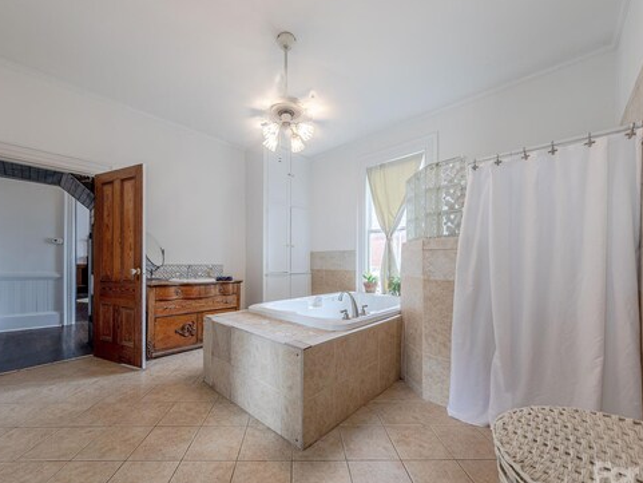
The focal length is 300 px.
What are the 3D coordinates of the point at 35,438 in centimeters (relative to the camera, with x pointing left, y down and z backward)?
(155, 106, -145)

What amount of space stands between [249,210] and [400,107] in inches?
89.2

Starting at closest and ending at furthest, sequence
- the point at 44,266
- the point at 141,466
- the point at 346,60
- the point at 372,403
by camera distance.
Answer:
the point at 141,466 < the point at 372,403 < the point at 346,60 < the point at 44,266

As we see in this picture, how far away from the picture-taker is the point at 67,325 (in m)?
4.09

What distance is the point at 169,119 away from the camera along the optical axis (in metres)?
3.34

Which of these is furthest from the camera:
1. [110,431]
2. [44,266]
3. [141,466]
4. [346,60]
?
[44,266]

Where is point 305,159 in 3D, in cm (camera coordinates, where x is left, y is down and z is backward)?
(27, -120, -447)

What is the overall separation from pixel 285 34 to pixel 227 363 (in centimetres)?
232

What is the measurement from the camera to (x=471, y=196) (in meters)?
1.93

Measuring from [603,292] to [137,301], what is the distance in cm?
321

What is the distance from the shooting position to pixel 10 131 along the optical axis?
7.65ft

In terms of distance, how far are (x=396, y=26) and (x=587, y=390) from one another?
2393 millimetres

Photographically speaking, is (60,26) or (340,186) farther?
(340,186)

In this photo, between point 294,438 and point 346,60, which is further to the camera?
point 346,60

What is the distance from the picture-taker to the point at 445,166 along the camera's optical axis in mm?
2174

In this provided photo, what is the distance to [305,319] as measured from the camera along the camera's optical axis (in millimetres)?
2074

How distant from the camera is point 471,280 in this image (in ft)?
6.11

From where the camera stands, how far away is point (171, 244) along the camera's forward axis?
3.38 metres

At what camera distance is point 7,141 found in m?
2.31

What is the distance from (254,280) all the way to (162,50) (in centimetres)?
265

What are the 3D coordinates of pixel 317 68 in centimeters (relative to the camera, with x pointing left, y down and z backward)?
(5, -141, -252)

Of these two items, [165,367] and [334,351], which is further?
[165,367]

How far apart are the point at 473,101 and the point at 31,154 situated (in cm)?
401
